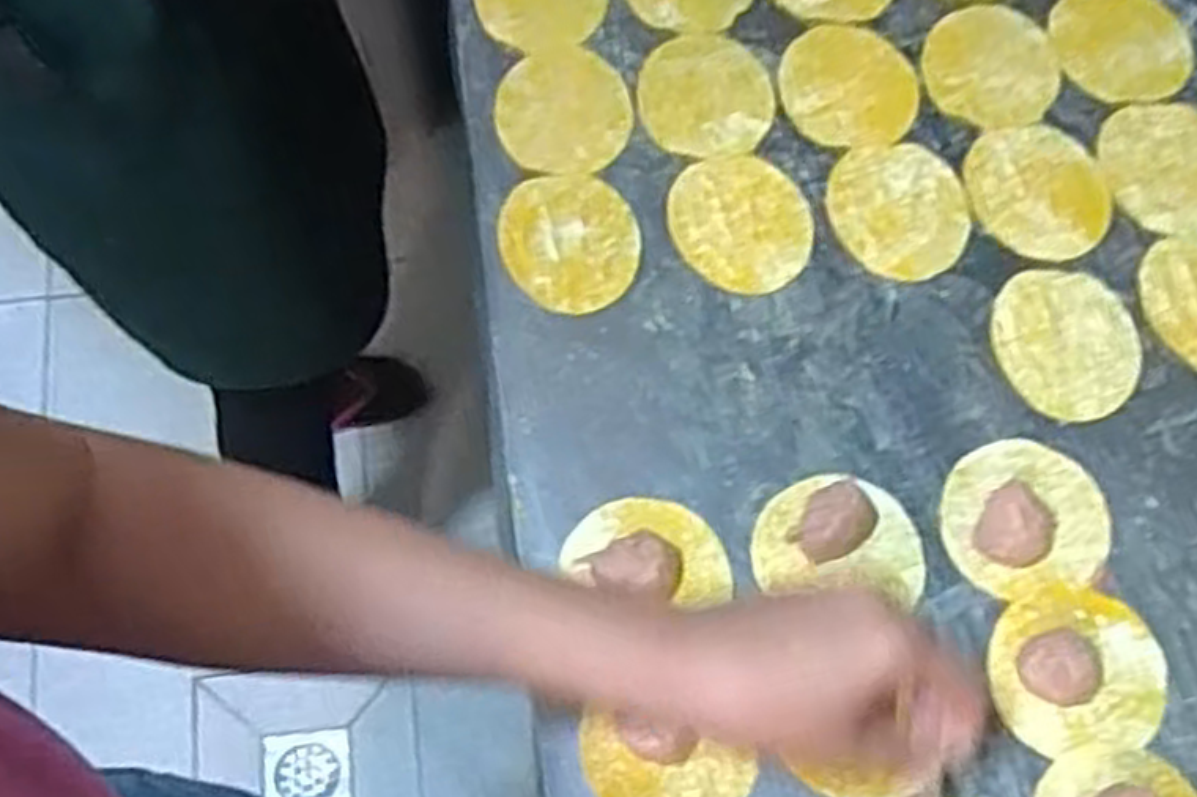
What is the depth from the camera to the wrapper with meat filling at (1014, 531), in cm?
56.3
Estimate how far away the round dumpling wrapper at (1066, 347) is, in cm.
60.7
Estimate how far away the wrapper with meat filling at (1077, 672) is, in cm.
53.6
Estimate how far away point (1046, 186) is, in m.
0.640
